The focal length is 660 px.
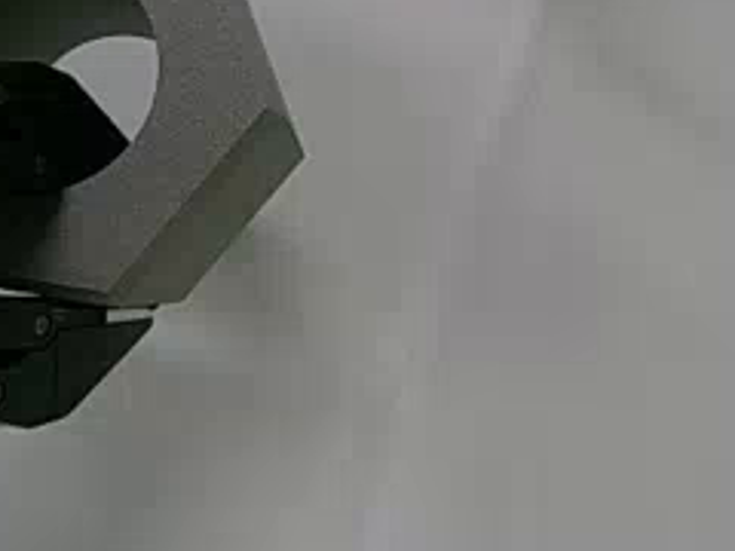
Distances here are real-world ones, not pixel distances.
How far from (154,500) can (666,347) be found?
25.1 cm

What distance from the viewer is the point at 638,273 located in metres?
0.34

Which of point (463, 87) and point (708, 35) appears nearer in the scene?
point (463, 87)

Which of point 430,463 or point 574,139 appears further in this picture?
point 574,139

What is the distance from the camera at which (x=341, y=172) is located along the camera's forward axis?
29.4 centimetres

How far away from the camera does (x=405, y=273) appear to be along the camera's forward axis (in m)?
0.29

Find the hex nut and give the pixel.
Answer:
(209, 56)

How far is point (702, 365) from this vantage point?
340mm

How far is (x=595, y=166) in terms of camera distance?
0.34 metres

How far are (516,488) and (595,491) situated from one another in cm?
4.3

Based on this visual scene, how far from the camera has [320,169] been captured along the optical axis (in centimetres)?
29.0

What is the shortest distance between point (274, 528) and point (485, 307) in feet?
0.42

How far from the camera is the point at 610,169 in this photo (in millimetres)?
342

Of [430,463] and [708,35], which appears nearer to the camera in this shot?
[430,463]

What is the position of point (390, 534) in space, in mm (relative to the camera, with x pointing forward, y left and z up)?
(272, -10, -105)

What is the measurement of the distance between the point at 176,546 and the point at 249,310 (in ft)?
0.29

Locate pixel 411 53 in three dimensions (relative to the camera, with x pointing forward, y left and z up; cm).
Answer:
(31.5, -2.2, 10.8)

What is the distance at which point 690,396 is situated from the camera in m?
0.33
